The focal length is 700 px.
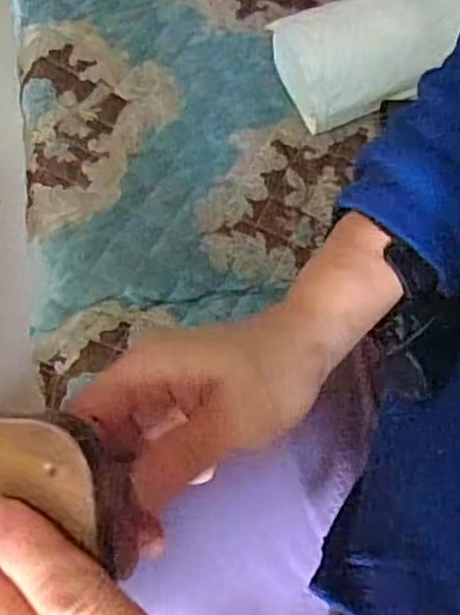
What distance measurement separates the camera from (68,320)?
604mm

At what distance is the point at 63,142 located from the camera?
65.8 centimetres

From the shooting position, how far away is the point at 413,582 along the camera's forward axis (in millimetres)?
345

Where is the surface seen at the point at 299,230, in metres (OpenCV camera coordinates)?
(0.062, -0.072, 0.630)

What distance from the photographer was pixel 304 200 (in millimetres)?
645

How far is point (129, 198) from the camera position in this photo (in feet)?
2.096

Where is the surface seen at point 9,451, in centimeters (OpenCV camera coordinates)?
(-7.1, 4.5, 22.9)

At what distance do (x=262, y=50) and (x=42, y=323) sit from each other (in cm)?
36.0

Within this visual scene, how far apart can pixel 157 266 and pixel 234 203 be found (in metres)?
0.093

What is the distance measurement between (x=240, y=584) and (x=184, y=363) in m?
0.178

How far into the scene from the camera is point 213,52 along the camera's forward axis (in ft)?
2.353

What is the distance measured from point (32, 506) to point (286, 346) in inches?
5.33

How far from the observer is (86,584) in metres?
0.206

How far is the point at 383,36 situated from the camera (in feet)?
2.108

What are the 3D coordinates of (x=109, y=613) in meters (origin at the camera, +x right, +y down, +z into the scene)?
(-0.034, 0.083, 0.203)

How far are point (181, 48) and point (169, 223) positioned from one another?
217 millimetres

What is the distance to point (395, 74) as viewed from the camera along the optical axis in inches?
25.20
